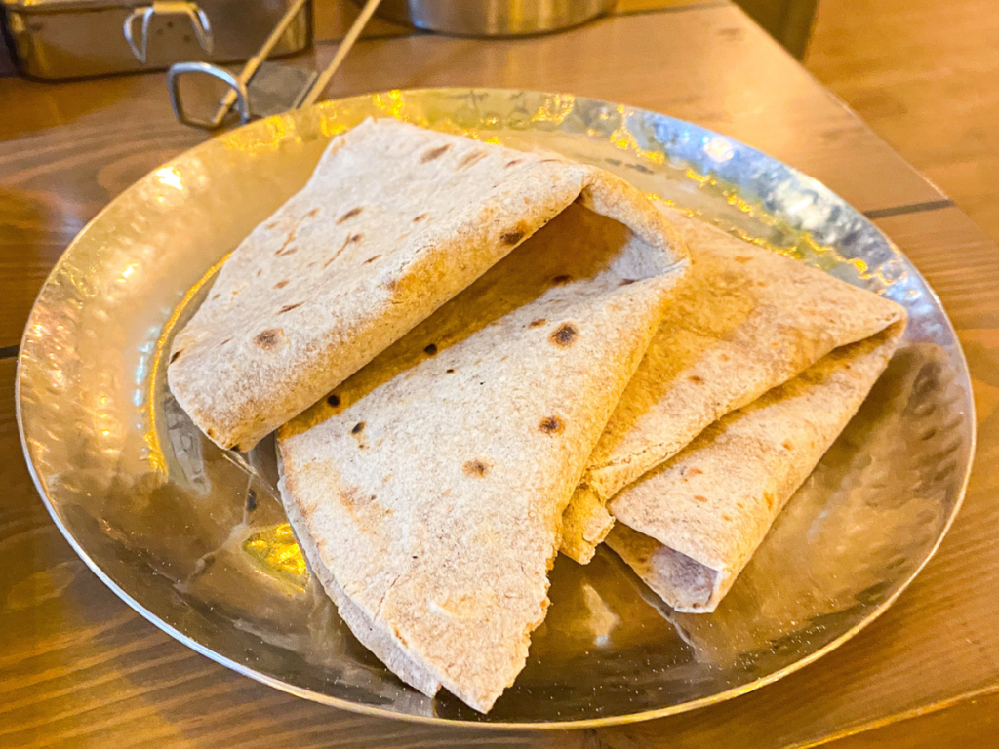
Measure the steel plate @ (598, 613) to the folded flatbread @ (473, 451), straight line. Answer in mm. A rough figure will do.
=> Measured in 3D, the distance from the steel plate @ (598, 613) to the folded flatbread @ (473, 451) is 55 mm.
From end to end, how long is the steel plate @ (598, 613)? Answer in mm. A rough figure will do.
=> The estimated length of the steel plate @ (598, 613) is 276 mm.
Could you estimate how far the folded flatbread @ (473, 451) is from the camera? Answer in mm. A rough figure will do.
=> The camera's distance to the folded flatbread @ (473, 451) comes out to 258 mm.
